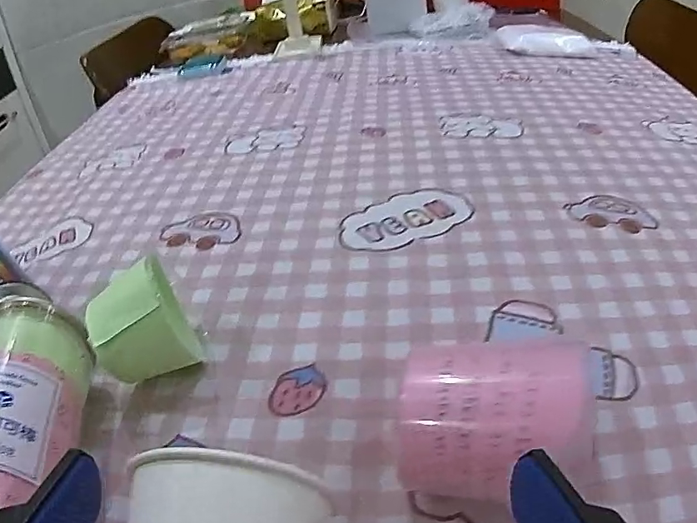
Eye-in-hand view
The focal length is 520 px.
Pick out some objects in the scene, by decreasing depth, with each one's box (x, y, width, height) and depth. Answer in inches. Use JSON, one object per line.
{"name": "brown chair", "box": [80, 17, 94, 91], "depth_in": 31.6}
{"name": "green paper cup", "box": [84, 255, 121, 128], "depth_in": 9.2}
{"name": "pink plastic cup", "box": [398, 338, 197, 164], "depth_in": 6.3}

